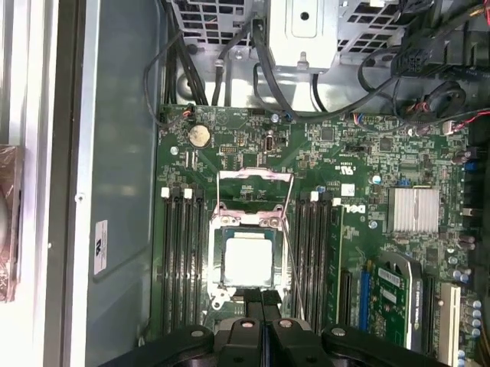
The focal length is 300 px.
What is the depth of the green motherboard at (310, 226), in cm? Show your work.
True size ≈ 30.2 cm
Edge pixels: (154, 221), (459, 232)
Size in pixels = √((459 - 154)² + (232 - 221)²) = 305 px
Depth = focal length × true size / size in pixels = 300 × 30.2 / 305 = 29.7 cm
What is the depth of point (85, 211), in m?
0.141
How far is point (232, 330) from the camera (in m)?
0.114
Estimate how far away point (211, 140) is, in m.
0.292
